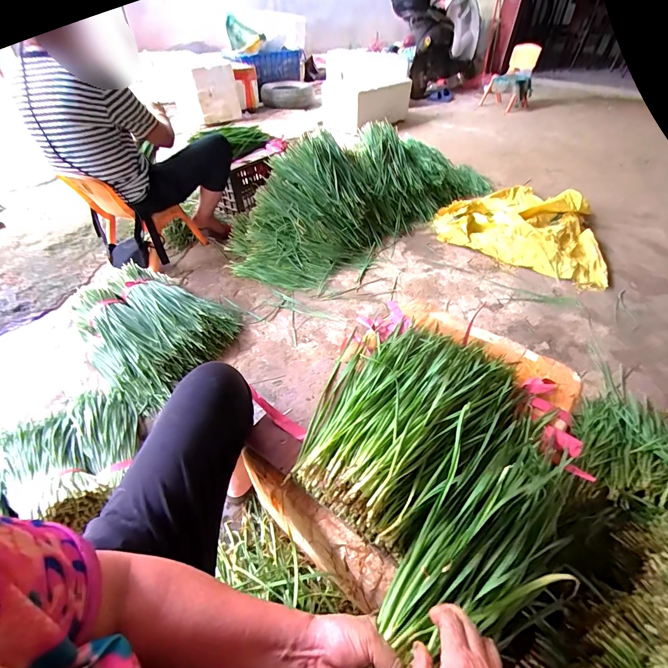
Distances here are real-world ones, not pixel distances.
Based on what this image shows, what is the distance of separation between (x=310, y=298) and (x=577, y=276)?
3.626 feet

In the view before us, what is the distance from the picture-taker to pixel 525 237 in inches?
61.26

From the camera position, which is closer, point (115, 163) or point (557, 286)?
point (115, 163)

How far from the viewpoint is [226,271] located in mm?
1453

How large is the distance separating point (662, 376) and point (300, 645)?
1.32m

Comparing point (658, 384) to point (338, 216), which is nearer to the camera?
point (658, 384)

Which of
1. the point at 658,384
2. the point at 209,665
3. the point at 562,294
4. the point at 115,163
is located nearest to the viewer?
the point at 209,665

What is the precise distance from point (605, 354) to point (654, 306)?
0.38 meters

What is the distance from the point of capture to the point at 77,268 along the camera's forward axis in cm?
140.4

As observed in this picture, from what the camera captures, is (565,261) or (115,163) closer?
(115,163)

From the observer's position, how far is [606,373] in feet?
3.52

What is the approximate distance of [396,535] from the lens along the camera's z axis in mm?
424

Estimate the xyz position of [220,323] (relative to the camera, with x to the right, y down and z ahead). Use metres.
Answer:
(-0.389, -0.037, 1.155)

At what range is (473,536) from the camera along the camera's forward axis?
0.41 m

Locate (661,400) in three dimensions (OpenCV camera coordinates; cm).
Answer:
(98.1, 19.8, 100.7)

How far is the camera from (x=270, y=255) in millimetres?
1447

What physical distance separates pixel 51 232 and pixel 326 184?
1220 mm

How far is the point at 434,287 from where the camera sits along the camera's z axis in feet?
4.52

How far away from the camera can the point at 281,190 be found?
143.9 cm

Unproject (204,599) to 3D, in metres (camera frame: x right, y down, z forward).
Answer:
(-0.122, 0.251, 0.318)

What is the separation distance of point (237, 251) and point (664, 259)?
1.88m

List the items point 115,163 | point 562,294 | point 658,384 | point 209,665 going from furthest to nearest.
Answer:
point 562,294
point 115,163
point 658,384
point 209,665

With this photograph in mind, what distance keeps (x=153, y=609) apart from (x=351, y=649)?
0.19m
